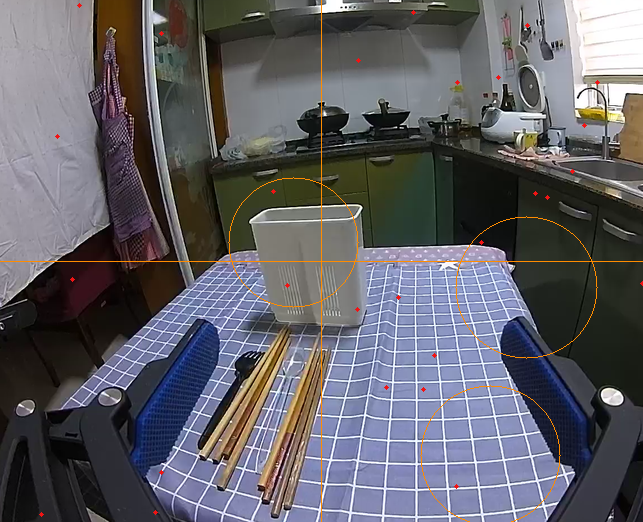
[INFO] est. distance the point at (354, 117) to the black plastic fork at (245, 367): 219 centimeters
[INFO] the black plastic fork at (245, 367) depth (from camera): 41 centimeters
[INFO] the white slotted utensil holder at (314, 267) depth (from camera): 45 centimeters
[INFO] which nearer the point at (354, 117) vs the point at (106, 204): The point at (106, 204)
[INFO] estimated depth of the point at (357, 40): 205 centimeters
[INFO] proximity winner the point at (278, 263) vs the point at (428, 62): The point at (278, 263)
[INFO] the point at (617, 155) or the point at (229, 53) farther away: The point at (229, 53)
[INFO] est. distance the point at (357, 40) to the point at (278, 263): 221 centimeters
